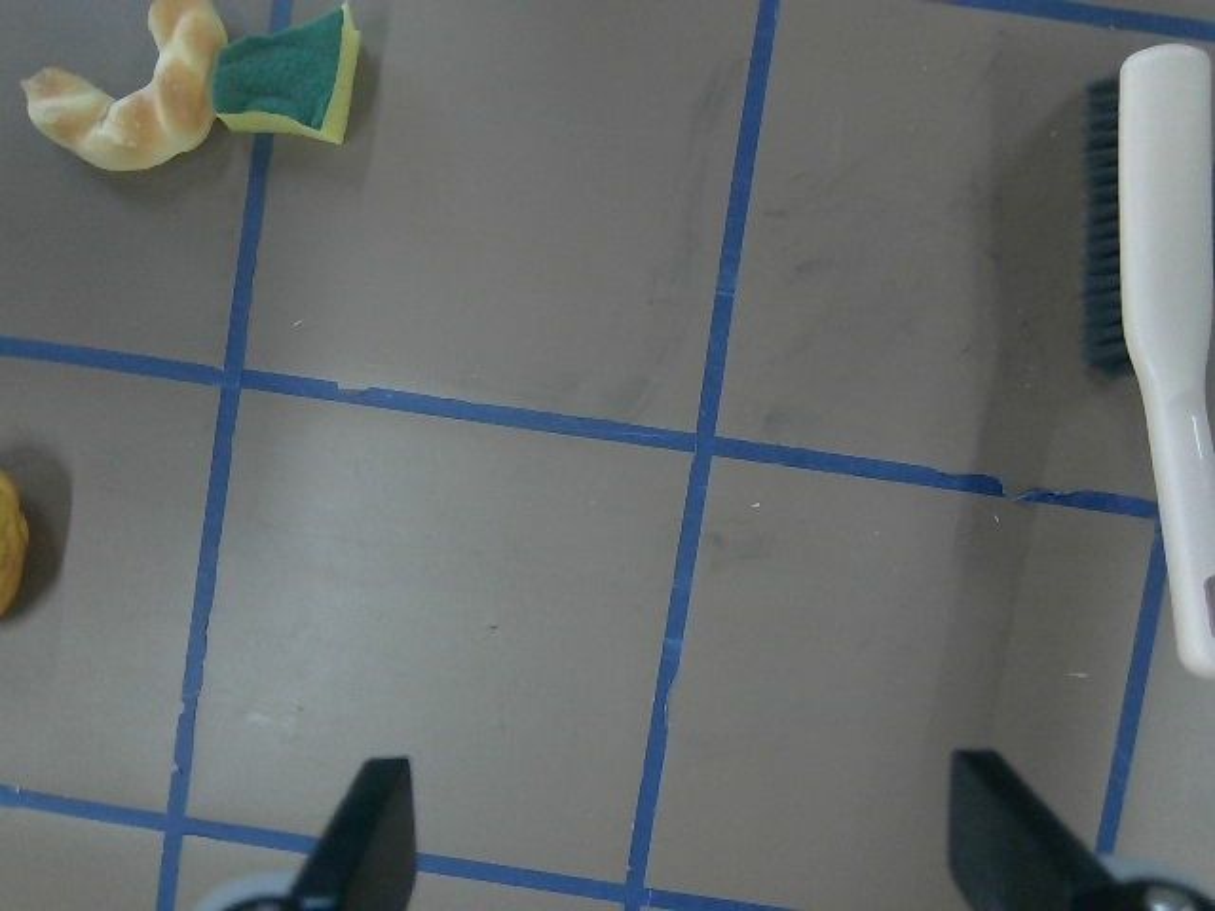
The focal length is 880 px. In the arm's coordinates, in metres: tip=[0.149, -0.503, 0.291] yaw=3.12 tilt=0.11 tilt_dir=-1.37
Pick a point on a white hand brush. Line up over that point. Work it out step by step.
White hand brush: at (1168, 323)
Where the gripper would land: (651, 577)
Gap right in the picture ~ 0.231 m
Gap up in the picture ~ 0.116 m
Picture right, in the arm's axes = (cos(yaw), sin(yaw)) = (cos(3.12), sin(3.12)) = (-1.000, 0.022)
Picture up, in the arm's axes = (-sin(yaw), cos(yaw)) = (-0.022, -1.000)
Move = gap right * picture right + gap up * picture up = 0.231 * (-1.000, 0.022) + 0.116 * (-0.022, -1.000) = (-0.234, -0.111) m
Target = tip + move = (0.149, -0.503) + (-0.234, -0.111) = (-0.085, -0.614) m
Length of the move = sqrt((-0.234)**2 + (-0.111)**2) = 0.259 m
Lined up already (within 0.02 m)? 0.259 >= 0.02, so no
